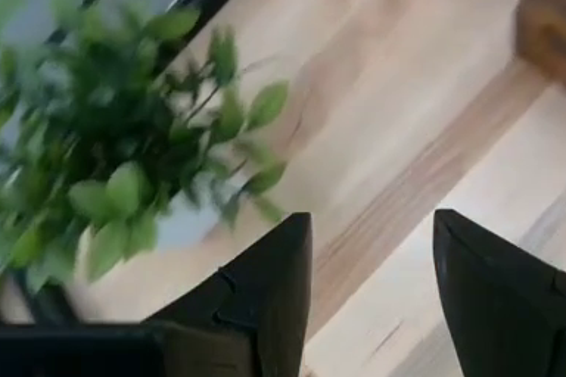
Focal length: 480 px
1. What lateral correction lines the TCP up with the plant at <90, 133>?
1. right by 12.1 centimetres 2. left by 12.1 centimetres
2
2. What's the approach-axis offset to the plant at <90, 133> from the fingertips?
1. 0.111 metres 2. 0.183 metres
1
